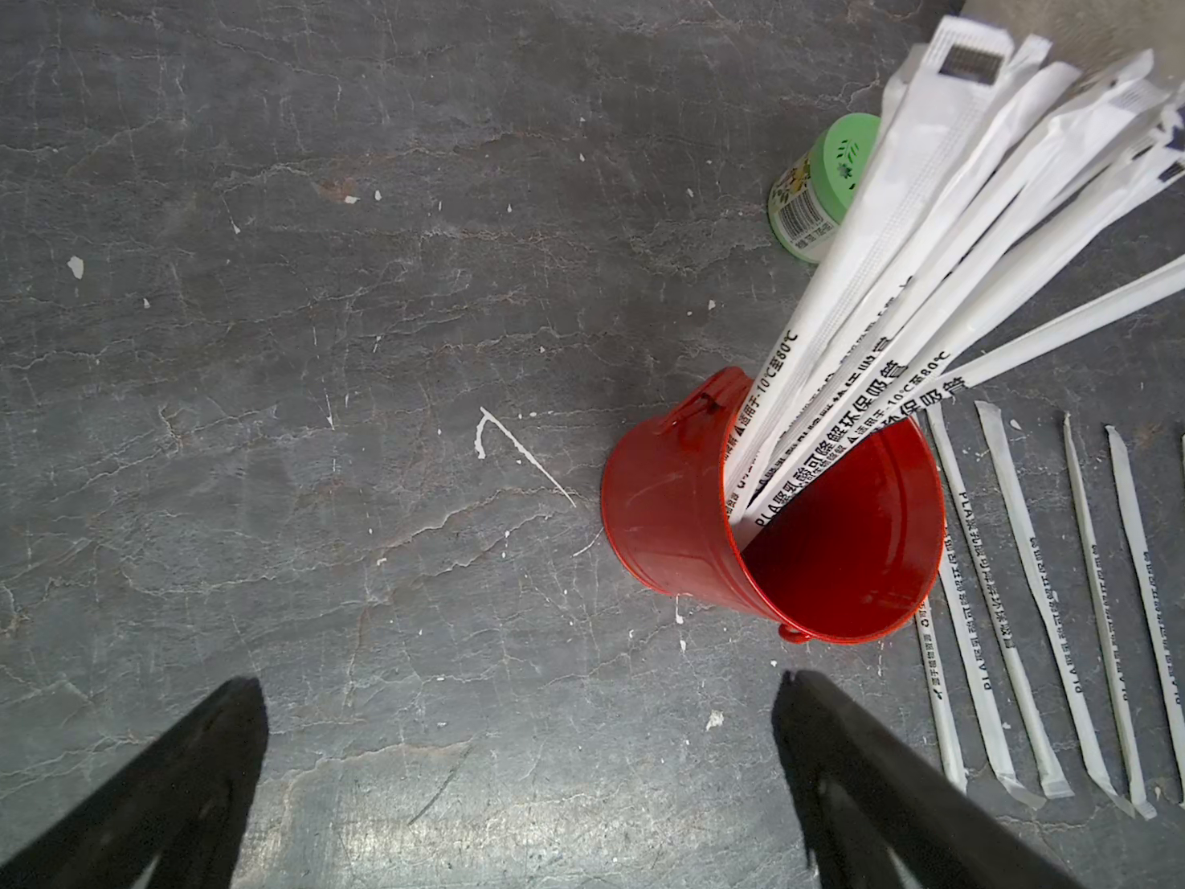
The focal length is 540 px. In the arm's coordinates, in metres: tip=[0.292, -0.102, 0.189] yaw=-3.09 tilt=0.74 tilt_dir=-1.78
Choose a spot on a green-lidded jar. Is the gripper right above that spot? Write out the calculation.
Green-lidded jar: pixel (811, 192)
Where the gripper would land: (439, 607)
Offset right in the picture ≈ 0.202 m
Offset up in the picture ≈ 0.213 m
Picture right, in the arm's axes = (cos(yaw), sin(yaw)) = (cos(-3.09), sin(-3.09)) = (-0.999, -0.052)
Picture up, in the arm's axes = (-sin(yaw), cos(yaw)) = (0.052, -0.999)
Move = offset right × picture right + offset up × picture up = 0.202 × (-0.999, -0.052) + 0.213 × (0.052, -0.999) = (-0.191, -0.223) m
Goal = tip + move = (0.292, -0.102) + (-0.191, -0.223) = (0.101, -0.325) m
Distance to move = √((-0.191)² + (-0.223)²) = 0.294 m
Lined up (within 0.02 m)? 0.294 ≥ 0.02, so no
